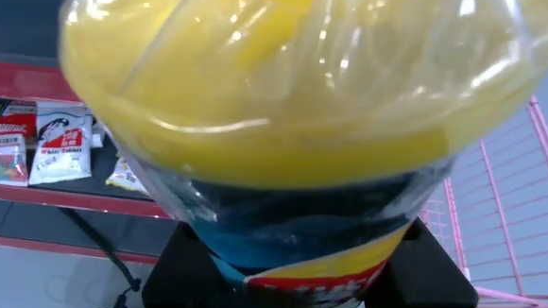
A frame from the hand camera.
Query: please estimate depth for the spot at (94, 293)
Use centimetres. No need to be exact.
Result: Close to 99 cm.
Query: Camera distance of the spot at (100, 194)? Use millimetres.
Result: About 686 mm from the camera.
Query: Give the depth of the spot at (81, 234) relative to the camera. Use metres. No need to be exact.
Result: It's about 1.03 m away.
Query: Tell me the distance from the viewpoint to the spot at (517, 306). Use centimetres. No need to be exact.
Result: Estimated at 43 cm.
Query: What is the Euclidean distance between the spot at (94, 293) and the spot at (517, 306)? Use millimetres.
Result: About 1109 mm apart.
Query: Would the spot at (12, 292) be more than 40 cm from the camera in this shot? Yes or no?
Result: Yes
